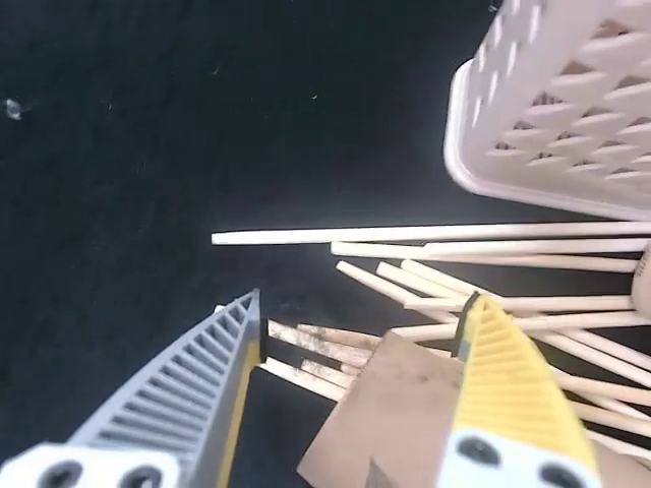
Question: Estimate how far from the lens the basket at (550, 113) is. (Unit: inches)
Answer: 6.1 in.

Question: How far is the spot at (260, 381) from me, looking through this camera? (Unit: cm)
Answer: 18.2 cm.

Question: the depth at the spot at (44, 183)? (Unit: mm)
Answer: 200 mm.

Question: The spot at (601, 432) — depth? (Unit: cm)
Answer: 18.5 cm.

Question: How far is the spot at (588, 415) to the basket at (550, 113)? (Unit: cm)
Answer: 11.9 cm.

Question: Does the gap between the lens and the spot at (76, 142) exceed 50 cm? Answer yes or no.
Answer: No.

